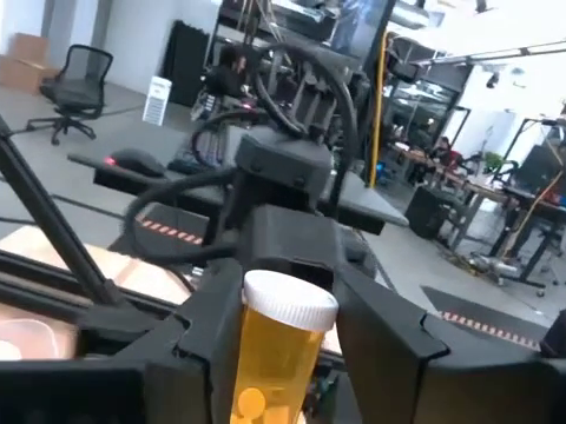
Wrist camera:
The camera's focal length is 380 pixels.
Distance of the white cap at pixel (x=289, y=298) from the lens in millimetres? 95 mm, roughly.
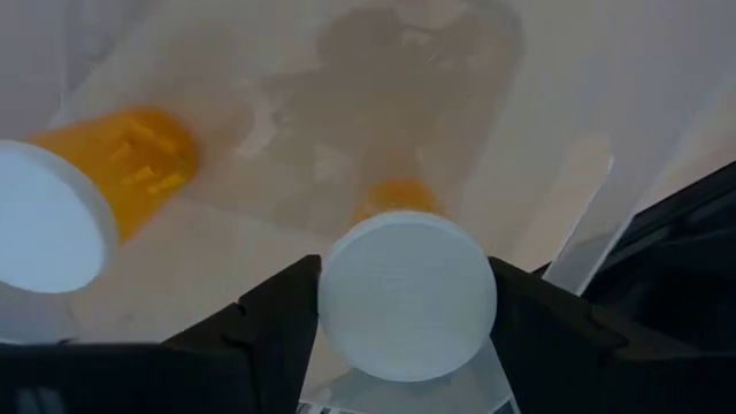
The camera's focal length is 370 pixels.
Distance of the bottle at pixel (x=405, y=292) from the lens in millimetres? 90 mm, roughly.
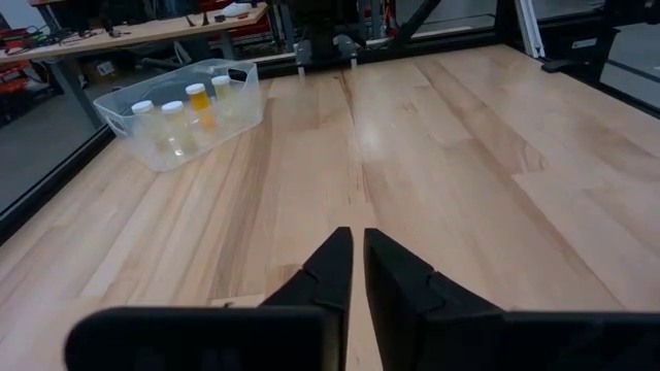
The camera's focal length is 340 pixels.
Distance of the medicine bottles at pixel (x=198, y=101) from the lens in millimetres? 485 mm, roughly.
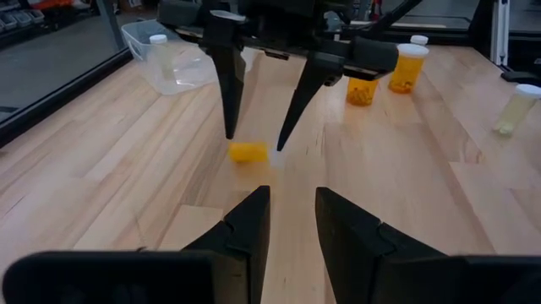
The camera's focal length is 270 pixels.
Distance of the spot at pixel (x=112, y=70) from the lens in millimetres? 505 mm, roughly.
